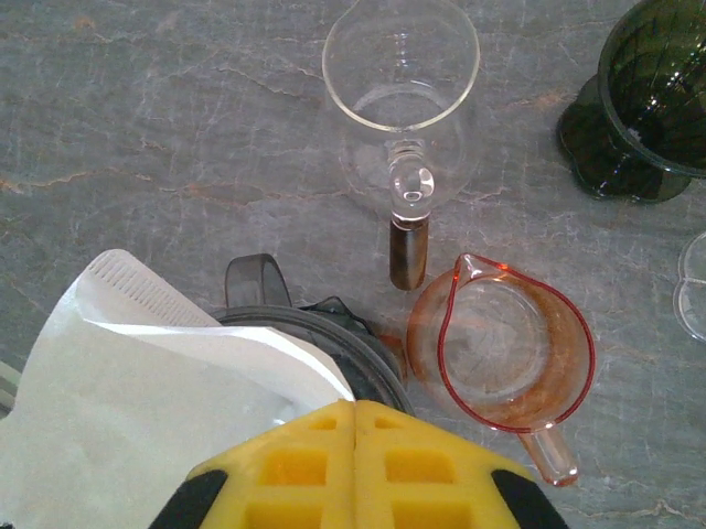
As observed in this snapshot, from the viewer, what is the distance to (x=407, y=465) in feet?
0.233

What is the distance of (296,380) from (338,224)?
0.223 meters

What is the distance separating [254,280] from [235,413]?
5.4 centimetres

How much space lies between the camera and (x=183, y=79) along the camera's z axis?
342 millimetres

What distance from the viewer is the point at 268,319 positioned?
0.460 ft

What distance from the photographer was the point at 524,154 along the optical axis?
305 millimetres

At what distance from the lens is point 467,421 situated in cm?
29.0

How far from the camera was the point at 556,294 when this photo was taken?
0.209 m

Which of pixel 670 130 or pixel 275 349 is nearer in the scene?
pixel 275 349

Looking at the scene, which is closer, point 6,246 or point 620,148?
point 620,148

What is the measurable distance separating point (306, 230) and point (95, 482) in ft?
0.755

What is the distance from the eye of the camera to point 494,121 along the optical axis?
0.310m

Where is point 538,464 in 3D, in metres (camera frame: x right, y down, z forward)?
(0.095, 0.106, 0.223)

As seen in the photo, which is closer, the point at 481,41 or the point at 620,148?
the point at 620,148

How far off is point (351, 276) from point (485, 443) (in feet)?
0.477

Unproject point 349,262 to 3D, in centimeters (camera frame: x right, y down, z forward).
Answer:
(-0.6, 0.1, 31.1)

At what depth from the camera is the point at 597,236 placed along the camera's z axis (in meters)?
0.293
